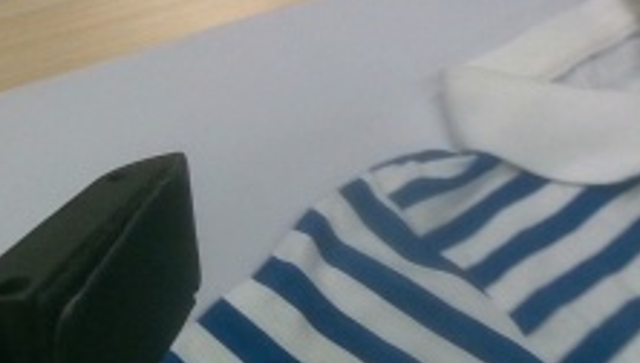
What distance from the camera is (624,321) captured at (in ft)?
0.567

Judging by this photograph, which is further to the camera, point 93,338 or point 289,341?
point 289,341

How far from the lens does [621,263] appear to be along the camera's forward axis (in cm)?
18.6

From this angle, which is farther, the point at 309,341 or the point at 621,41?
the point at 621,41

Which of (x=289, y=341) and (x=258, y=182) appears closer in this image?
(x=289, y=341)

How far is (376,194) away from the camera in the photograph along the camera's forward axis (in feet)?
0.669

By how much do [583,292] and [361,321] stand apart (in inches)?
2.61

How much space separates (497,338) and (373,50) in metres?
0.136

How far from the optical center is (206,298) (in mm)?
192

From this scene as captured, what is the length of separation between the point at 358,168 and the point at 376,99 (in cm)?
3.5

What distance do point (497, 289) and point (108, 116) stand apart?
0.152 m

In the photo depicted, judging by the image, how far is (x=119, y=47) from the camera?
299 millimetres

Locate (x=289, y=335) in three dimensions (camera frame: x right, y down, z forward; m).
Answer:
(-0.008, 0.043, 0.180)

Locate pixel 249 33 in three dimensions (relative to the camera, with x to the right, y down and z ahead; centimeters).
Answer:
(-2.9, -6.3, 26.9)

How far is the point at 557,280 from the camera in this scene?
0.182 meters

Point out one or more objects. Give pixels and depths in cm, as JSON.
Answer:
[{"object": "striped shoulder", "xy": [485, 283], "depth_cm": 18.2}, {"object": "collar", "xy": [572, 84], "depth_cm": 22.9}]

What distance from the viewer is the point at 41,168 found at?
0.226 m

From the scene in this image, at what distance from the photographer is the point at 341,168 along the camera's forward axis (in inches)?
8.64
